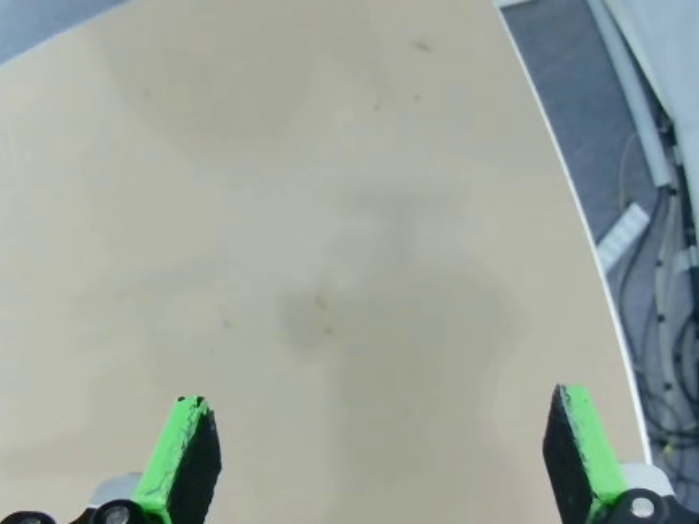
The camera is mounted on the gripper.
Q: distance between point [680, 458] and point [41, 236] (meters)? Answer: 1.417 m
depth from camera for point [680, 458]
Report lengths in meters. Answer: 1.221 m
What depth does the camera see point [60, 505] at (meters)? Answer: 0.412 m
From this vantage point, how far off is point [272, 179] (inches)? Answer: 16.2 in
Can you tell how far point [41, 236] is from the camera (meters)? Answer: 0.417 m
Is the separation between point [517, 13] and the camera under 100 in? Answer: yes
